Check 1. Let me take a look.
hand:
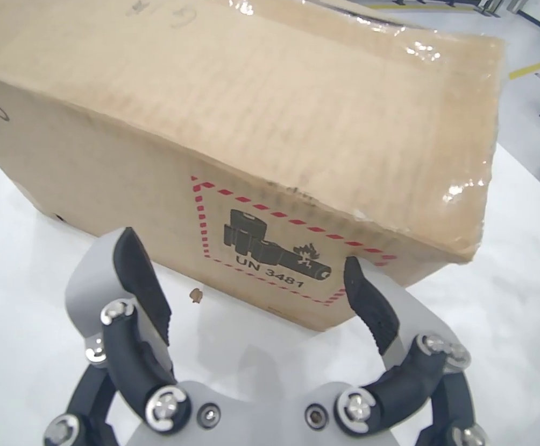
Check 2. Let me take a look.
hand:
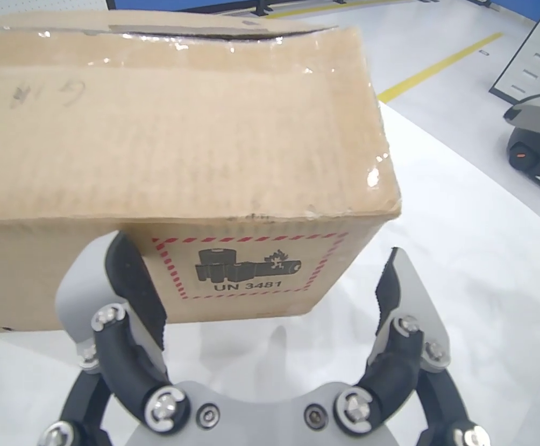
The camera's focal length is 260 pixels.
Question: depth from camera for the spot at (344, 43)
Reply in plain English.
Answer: From the viewpoint of this photo, the spot at (344, 43) is 15.1 centimeters away.

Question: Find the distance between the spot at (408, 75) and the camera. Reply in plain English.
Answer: From where the picture was taken, the spot at (408, 75) is about 208.6 centimeters away.

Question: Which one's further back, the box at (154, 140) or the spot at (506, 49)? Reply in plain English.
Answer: Of the box at (154, 140) and the spot at (506, 49), the more distant from the viewpoint is the spot at (506, 49).

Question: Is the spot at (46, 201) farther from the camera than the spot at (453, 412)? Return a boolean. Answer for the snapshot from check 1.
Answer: true

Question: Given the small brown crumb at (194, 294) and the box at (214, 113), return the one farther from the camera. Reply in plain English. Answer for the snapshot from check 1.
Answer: Given the small brown crumb at (194, 294) and the box at (214, 113), the farther one from the lens is the small brown crumb.

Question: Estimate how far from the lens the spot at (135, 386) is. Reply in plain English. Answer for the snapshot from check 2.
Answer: The distance between the lens and the spot at (135, 386) is 6.2 centimeters.

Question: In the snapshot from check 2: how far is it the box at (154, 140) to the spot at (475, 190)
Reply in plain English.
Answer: The real-world distance between the box at (154, 140) and the spot at (475, 190) is approximately 47.5 centimeters.

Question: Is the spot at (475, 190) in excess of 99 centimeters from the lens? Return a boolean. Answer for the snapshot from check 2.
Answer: false

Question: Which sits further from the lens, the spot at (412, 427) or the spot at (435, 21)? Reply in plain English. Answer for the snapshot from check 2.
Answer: When the spot at (435, 21) and the spot at (412, 427) are compared by camera distance, the farther is the spot at (435, 21).

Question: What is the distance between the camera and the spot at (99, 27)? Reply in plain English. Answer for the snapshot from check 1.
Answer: From where the picture was taken, the spot at (99, 27) is about 11.4 centimeters away.

